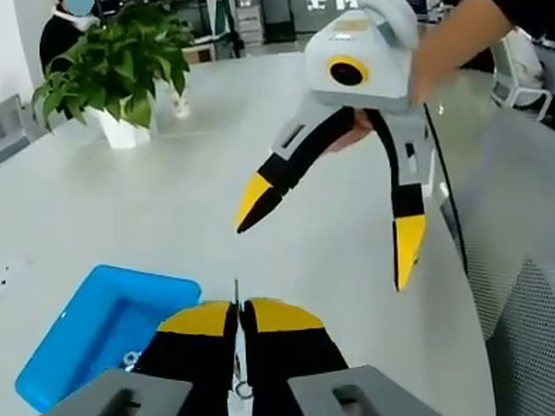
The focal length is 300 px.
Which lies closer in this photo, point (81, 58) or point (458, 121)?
point (81, 58)

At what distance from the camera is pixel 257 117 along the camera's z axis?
0.714 metres

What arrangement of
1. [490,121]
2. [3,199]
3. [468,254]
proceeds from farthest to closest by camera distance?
[490,121], [3,199], [468,254]

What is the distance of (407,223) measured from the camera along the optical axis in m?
0.186

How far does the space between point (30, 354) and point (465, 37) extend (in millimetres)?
552

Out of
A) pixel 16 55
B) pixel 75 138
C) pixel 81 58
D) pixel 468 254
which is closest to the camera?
pixel 468 254

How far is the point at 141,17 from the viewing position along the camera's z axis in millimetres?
503

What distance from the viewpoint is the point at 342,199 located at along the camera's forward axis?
41.2 centimetres

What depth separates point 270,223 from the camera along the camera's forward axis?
1.263 feet

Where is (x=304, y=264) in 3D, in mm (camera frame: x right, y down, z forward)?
(30, 62, 324)

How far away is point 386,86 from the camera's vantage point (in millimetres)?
179

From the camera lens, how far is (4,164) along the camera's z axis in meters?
0.687

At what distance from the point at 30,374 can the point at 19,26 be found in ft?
10.324

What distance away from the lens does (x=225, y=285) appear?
30.9 centimetres

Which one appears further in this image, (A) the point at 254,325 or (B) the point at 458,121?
(B) the point at 458,121

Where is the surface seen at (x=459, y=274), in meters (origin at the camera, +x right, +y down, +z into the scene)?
(0.201, 0.078, 0.279)

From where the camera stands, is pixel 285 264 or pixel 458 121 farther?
pixel 458 121

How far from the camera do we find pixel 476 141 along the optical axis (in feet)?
7.511

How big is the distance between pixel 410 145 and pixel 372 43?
0.253 ft

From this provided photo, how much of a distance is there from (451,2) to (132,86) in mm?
5614

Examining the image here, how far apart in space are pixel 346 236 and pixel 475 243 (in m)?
0.169

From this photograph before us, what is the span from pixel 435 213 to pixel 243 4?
6.261 metres

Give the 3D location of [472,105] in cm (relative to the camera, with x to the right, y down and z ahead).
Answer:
(250.4, -116.3, 301.0)
